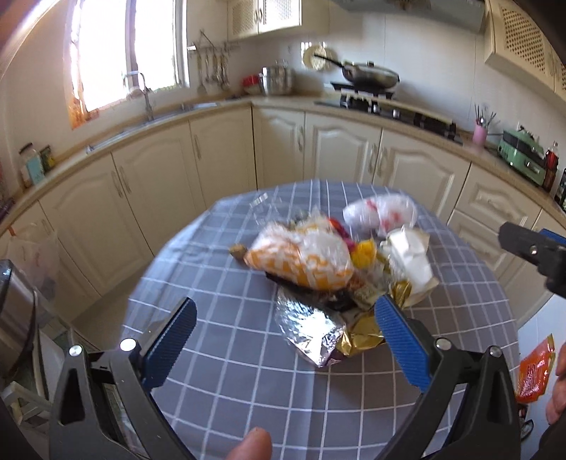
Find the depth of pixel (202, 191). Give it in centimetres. Around 121 centimetres.
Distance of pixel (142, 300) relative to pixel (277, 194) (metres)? About 0.30 metres apart.
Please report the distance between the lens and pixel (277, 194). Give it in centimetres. Pixel (277, 194) sits about 42 centimetres away.
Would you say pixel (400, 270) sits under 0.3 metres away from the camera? Yes.
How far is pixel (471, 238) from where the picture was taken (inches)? Around 28 inches.
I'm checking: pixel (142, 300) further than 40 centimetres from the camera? No.
